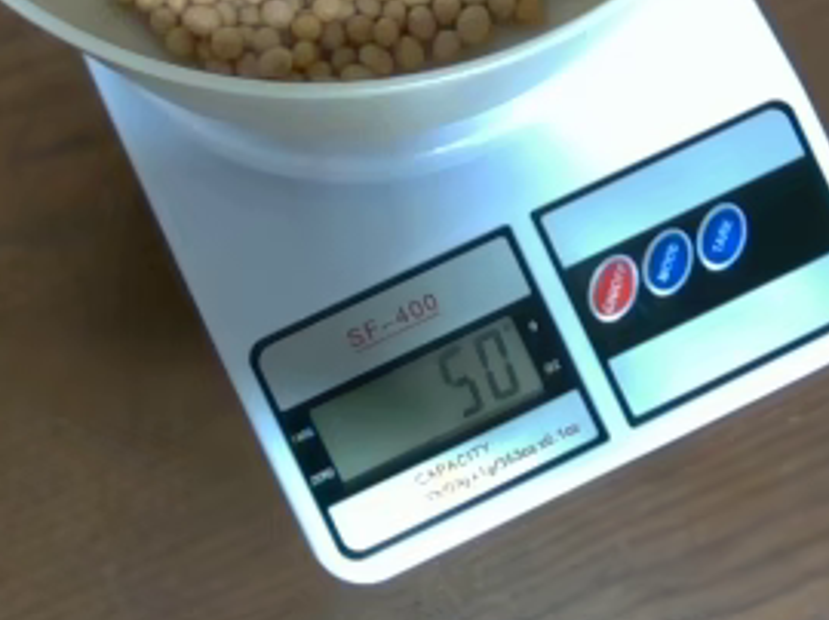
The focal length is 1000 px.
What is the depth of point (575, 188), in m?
0.234
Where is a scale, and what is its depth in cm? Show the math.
Pixel: (508, 299)
Edges: (209, 334), (789, 66)
Span in the image = √((789 − 209)² + (334 − 66)²) = 639 px
True span ≈ 15.1 cm
Distance = focal length × true span / span in the image = 1000 × 15.1 / 639 = 23.6 cm
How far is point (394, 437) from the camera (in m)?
0.230
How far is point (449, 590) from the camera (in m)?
0.244
